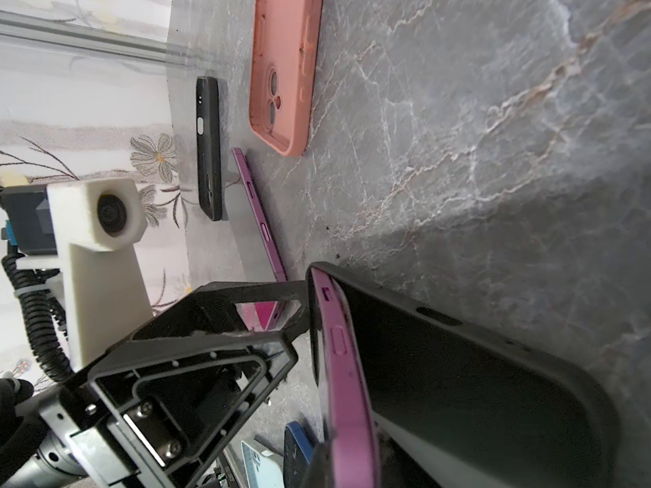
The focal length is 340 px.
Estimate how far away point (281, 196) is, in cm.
24.6
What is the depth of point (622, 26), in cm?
7.3
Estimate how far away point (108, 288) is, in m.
0.176
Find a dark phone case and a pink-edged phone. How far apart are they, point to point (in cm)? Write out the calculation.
Dark phone case: at (207, 90), depth ≈ 38.2 cm
Pink-edged phone: at (347, 426), depth ≈ 6.9 cm
Offset across the image ≈ 26.8 cm
Depth offset = 38.2 - 6.9 = 31.3 cm
Distance = √(offset across the image² + depth offset²) = √(26.8² + 31.3²) = 41.2 cm
